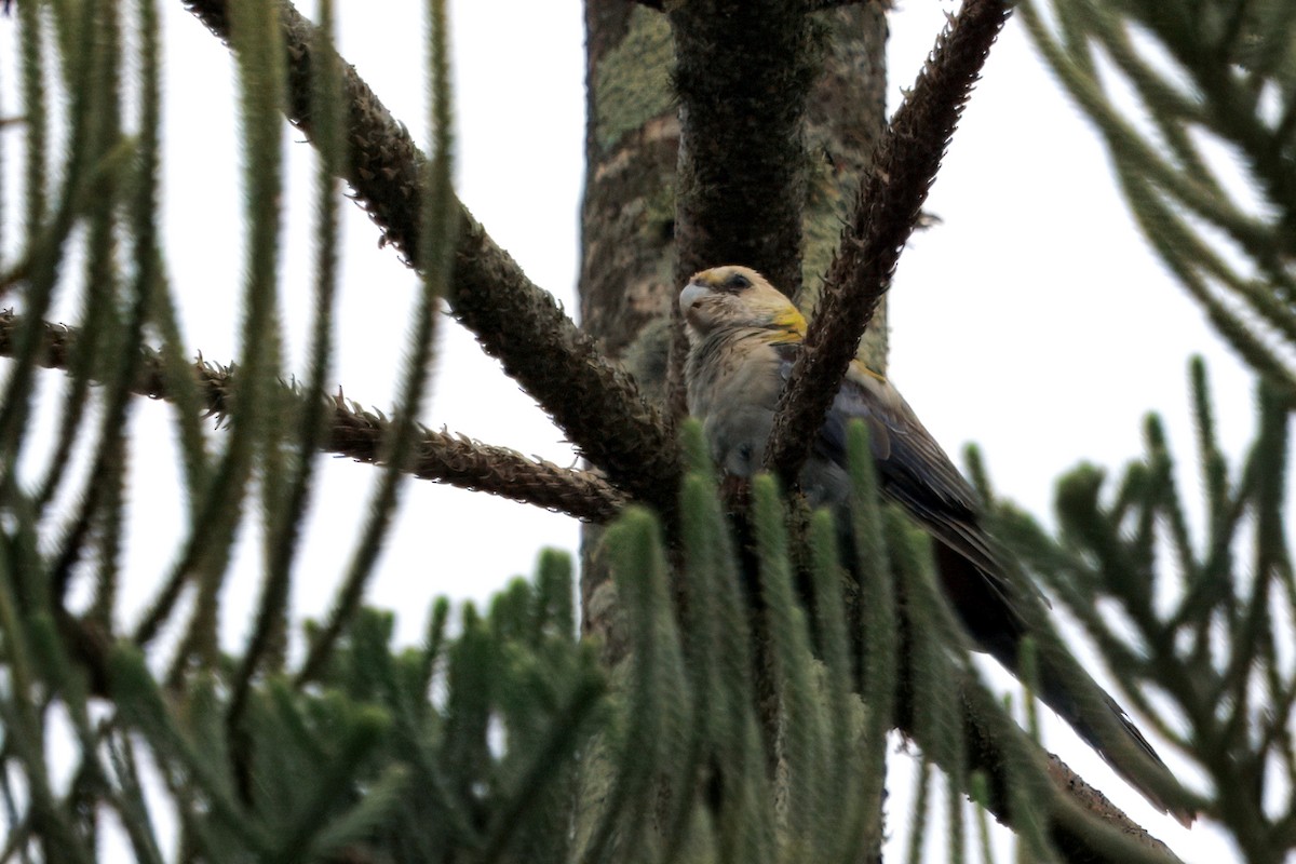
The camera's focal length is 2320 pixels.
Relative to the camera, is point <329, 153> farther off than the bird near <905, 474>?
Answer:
Nope.
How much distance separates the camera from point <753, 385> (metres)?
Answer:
0.917 m.
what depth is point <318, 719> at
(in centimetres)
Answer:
46.3 cm.
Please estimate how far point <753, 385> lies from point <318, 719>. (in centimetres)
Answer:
47.2 cm.
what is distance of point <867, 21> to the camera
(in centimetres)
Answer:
92.5 cm.
